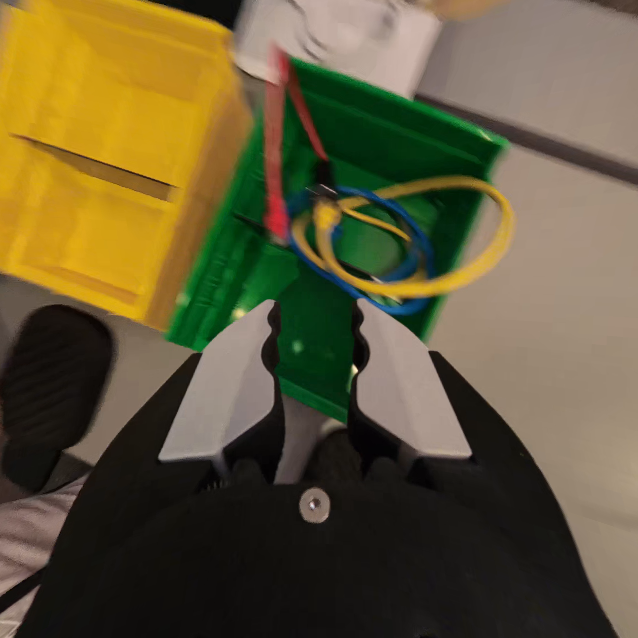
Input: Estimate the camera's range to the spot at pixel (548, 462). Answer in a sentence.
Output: The depth is 31.5 cm.
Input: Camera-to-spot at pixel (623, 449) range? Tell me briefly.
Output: Close to 30.8 cm.
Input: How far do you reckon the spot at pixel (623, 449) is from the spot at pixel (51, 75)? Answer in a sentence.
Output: It's about 76.6 cm.
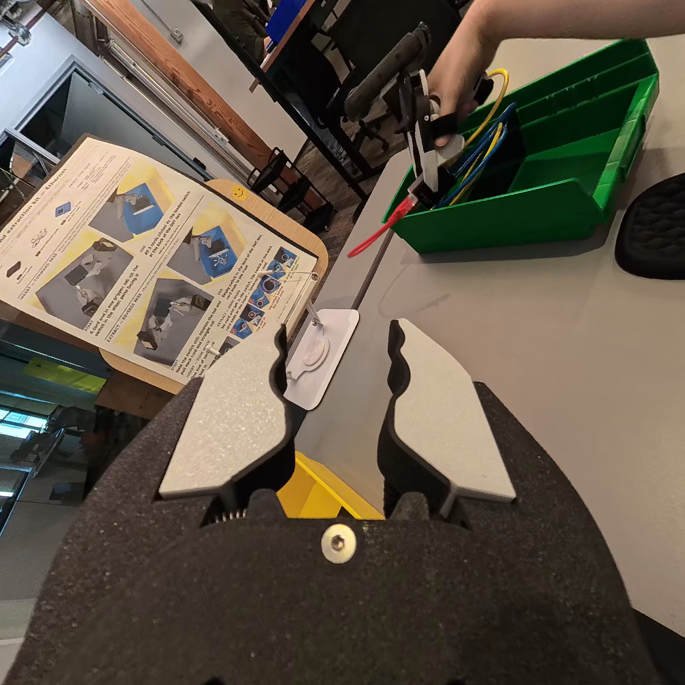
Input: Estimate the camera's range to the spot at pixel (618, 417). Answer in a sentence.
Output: The depth is 26.1 cm.
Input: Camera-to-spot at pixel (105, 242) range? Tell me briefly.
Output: Close to 41.4 cm.
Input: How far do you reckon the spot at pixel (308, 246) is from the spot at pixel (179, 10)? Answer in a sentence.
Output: It's about 571.2 cm.
